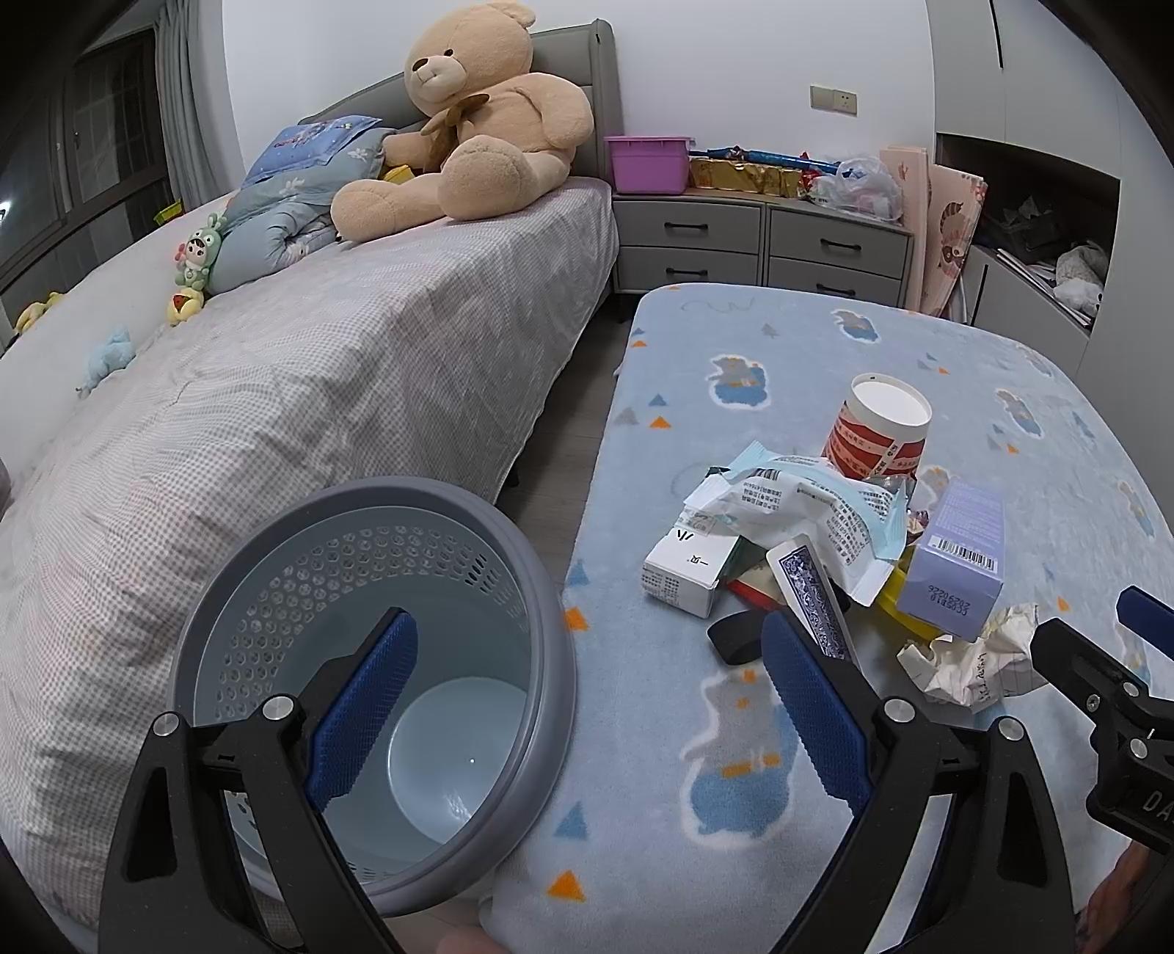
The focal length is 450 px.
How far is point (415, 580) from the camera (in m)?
0.326
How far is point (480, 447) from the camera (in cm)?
68.1
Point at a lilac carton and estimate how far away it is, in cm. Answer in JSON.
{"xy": [959, 558], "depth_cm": 13.4}
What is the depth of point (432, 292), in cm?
52.4
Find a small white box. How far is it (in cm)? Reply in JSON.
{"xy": [687, 565], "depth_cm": 21.0}
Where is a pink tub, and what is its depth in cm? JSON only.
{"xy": [649, 161], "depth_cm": 101.1}
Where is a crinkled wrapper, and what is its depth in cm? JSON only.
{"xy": [800, 506], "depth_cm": 19.3}
